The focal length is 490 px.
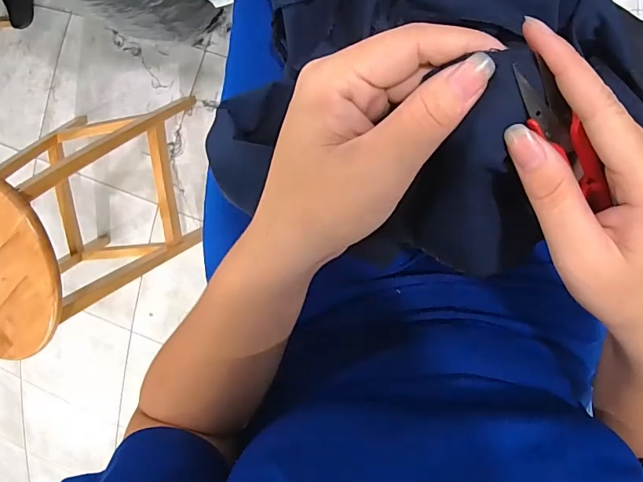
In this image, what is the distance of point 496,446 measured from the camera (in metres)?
0.218

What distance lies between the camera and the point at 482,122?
17.8cm

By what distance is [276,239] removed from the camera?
0.661ft

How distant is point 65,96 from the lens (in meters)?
1.057

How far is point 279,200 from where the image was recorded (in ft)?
0.647

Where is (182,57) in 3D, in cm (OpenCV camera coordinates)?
(-31.3, -40.9, 99.6)

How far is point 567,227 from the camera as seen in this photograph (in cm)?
17.2

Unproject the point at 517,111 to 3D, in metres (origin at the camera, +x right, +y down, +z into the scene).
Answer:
(0.075, -0.051, 0.172)

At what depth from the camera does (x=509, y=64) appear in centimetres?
16.4

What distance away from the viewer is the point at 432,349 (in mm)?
330

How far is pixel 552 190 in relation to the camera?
6.78 inches

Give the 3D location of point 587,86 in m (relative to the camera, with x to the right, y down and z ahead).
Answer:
(0.098, -0.059, 0.155)
